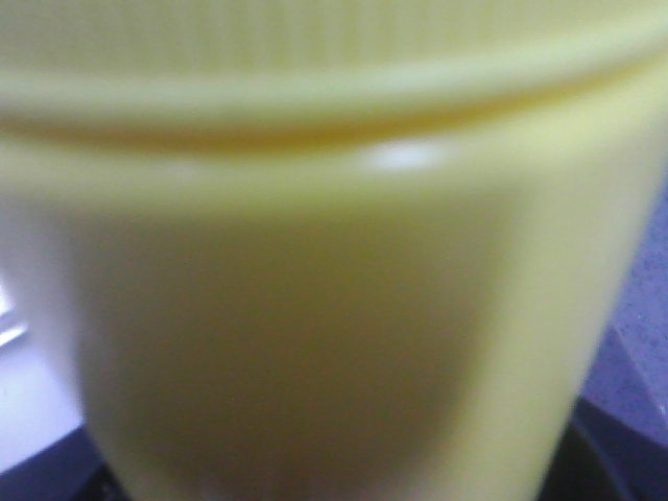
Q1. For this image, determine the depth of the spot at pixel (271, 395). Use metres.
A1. Approximately 0.088 metres.

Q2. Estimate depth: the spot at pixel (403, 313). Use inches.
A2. 3.5 inches.

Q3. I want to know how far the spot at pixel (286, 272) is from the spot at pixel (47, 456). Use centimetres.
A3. ~4.3 centimetres

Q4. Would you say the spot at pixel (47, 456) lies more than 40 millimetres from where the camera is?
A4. Yes.

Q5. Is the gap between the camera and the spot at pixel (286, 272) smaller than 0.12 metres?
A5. Yes.

